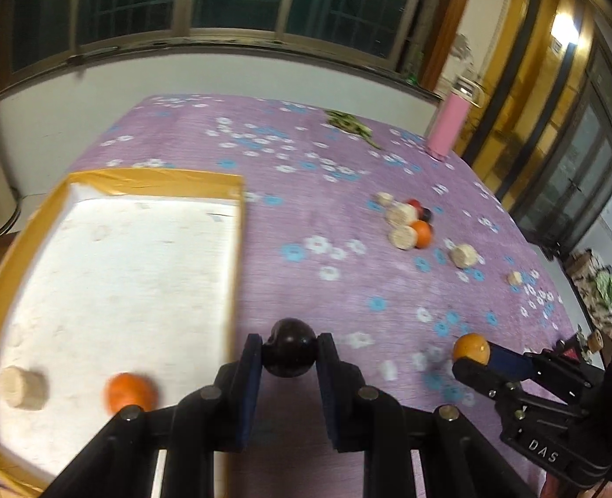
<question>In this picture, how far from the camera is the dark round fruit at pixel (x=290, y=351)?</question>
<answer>10.5 centimetres</answer>
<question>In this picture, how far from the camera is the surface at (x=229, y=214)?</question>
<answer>28.5 centimetres</answer>
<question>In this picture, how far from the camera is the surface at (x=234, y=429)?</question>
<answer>6.2 centimetres</answer>
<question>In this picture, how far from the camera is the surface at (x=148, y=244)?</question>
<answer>23.2 centimetres</answer>
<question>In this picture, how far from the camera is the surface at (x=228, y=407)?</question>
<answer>6.9 centimetres</answer>
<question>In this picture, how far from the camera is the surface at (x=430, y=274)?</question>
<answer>30.0 centimetres</answer>
